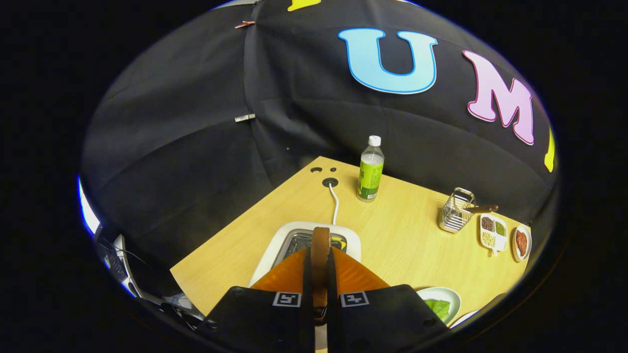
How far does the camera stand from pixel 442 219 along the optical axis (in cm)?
34.1

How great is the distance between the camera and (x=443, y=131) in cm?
38.0

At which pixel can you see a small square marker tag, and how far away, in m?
(287, 299), 0.058 m

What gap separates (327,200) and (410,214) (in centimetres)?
24.7

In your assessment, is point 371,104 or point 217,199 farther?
point 217,199

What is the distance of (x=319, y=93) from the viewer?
57.4 cm

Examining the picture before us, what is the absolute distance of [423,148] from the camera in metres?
0.456

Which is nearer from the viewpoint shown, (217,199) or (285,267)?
(285,267)

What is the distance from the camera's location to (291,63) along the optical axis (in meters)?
0.539

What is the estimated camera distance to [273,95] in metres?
0.694

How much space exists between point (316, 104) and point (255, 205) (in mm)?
495

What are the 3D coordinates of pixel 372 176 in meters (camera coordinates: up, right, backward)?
(0.002, 0.154, -0.414)

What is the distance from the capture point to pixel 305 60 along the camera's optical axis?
0.504m

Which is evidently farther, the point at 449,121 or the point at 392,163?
the point at 392,163

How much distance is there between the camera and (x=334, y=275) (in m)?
0.090

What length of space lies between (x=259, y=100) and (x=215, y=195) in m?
0.580

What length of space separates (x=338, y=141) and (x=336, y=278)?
2.051 feet

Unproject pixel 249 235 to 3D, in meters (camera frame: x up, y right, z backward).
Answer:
(-0.171, -0.167, -0.375)
